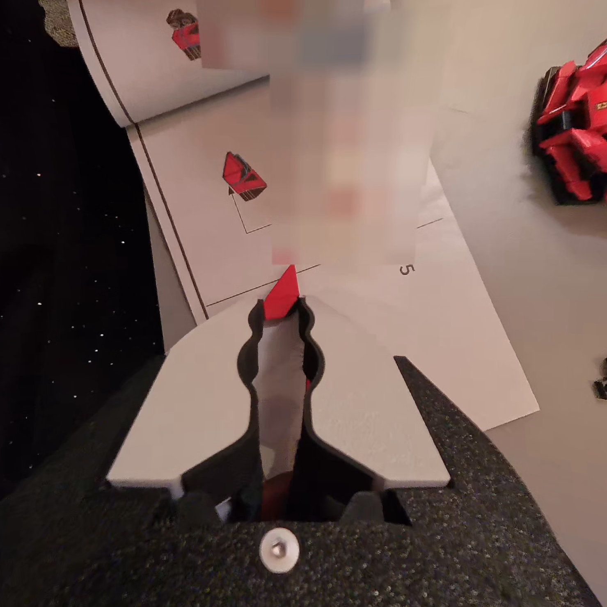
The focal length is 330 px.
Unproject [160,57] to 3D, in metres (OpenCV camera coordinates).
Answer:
(-0.058, -0.097, 0.135)

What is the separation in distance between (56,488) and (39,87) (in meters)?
0.184

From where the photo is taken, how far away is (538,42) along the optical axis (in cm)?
17.2

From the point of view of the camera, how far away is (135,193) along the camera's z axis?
15.1 centimetres

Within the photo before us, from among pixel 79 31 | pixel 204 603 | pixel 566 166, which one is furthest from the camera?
pixel 566 166

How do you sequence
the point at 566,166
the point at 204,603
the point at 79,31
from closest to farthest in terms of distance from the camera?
the point at 204,603 → the point at 79,31 → the point at 566,166

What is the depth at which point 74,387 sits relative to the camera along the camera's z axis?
140mm

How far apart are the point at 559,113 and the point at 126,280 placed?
7.98 inches

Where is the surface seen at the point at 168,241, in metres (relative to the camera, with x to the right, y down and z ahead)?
(-0.062, -0.027, 0.148)

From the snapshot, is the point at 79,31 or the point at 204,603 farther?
the point at 79,31

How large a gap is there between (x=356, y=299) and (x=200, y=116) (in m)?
0.111

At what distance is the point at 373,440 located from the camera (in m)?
0.071

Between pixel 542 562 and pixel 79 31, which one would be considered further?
pixel 79 31

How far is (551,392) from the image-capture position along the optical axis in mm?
148

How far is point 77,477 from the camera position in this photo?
0.059 m

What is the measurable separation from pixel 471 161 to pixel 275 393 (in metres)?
0.139

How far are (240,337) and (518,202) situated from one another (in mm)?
143

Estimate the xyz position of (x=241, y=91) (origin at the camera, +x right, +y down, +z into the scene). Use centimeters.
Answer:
(-3.0, -9.8, 15.9)

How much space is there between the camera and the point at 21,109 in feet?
0.490

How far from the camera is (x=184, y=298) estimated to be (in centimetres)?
14.6

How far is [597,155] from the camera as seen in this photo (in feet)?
0.467

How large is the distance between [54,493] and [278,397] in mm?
93
